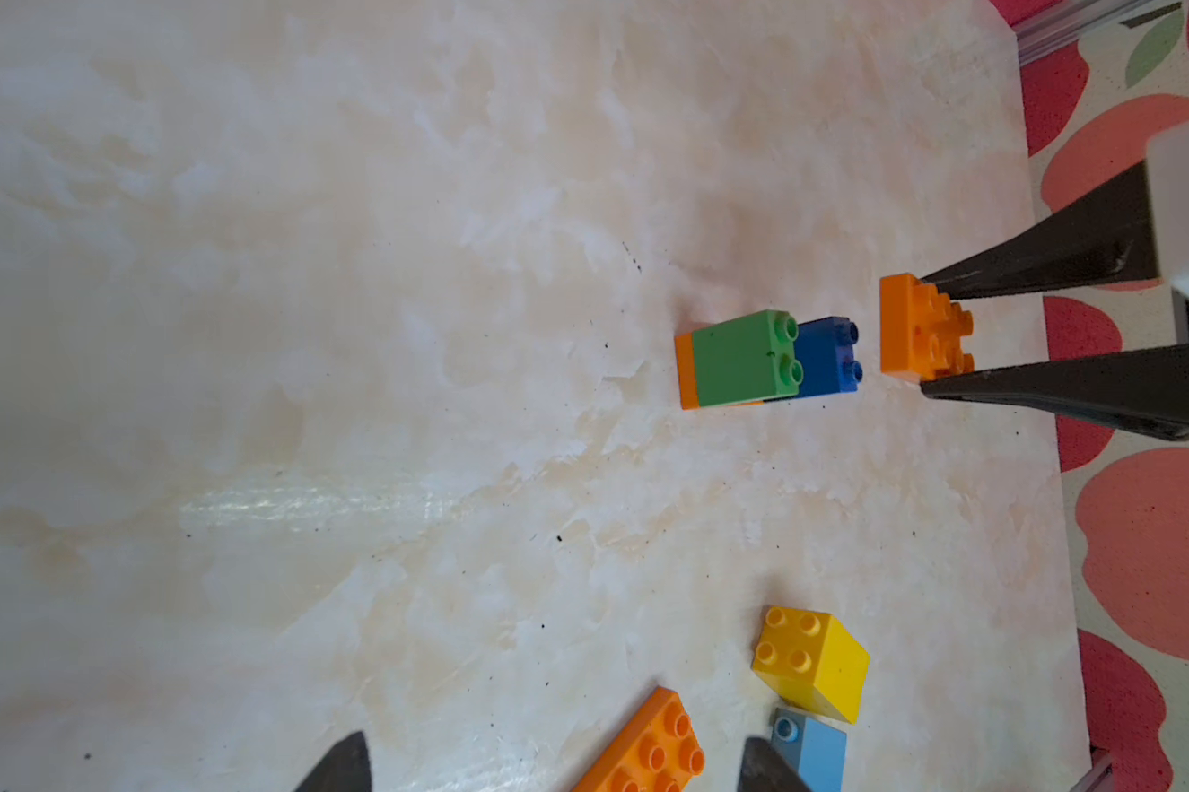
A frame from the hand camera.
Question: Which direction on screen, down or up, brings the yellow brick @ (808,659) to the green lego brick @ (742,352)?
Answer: Up.

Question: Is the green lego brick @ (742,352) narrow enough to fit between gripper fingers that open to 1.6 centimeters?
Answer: No.

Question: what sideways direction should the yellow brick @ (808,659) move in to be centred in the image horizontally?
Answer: Left.

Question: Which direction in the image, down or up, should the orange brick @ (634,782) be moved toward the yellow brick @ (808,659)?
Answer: Up.

